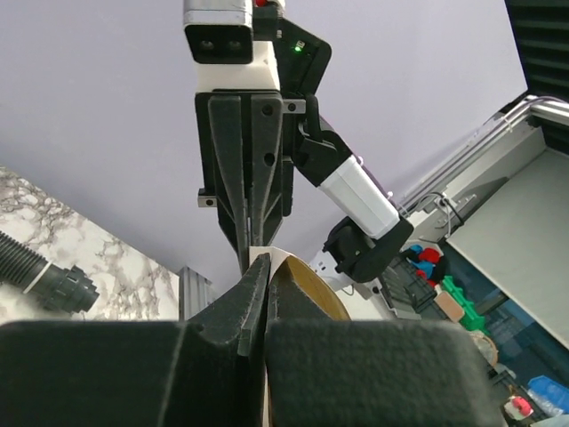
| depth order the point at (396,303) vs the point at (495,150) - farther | The point at (495,150). |
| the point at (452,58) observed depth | 761 millimeters. |
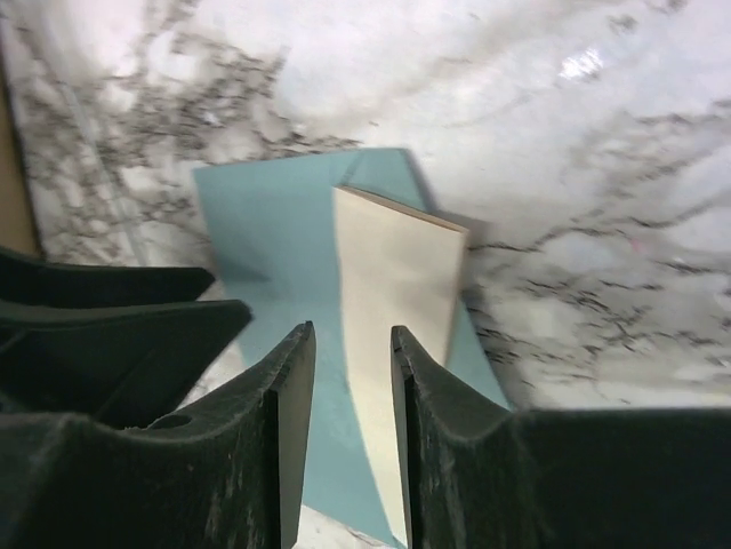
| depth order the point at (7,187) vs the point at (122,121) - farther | The point at (7,187). |
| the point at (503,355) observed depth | 176 millimeters. |
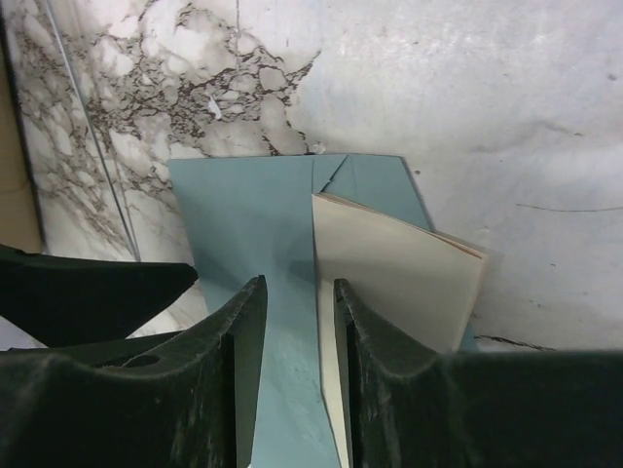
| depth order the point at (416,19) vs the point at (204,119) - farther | The point at (204,119). |
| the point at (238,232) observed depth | 181 millimeters. |
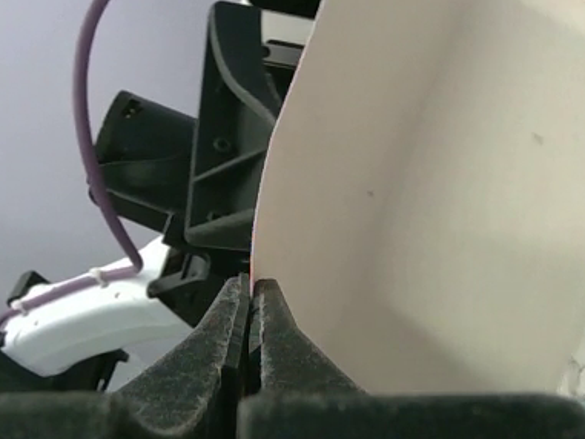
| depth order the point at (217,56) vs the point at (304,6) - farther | The point at (304,6). |
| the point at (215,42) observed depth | 234 millimeters. |
